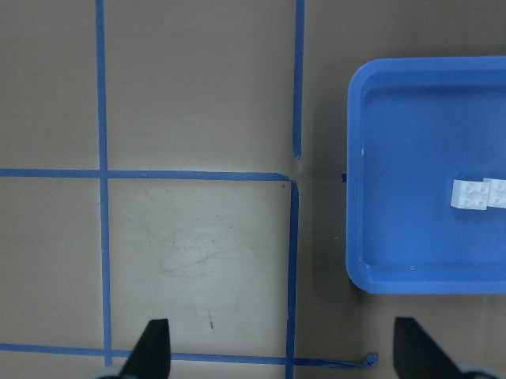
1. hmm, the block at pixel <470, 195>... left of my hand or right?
right
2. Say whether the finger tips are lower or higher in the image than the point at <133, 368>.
higher
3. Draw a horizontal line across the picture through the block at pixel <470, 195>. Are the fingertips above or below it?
below
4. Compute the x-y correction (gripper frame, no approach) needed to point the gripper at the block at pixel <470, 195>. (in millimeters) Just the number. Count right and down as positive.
[234, -25]
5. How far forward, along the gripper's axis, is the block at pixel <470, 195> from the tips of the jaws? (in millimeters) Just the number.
261
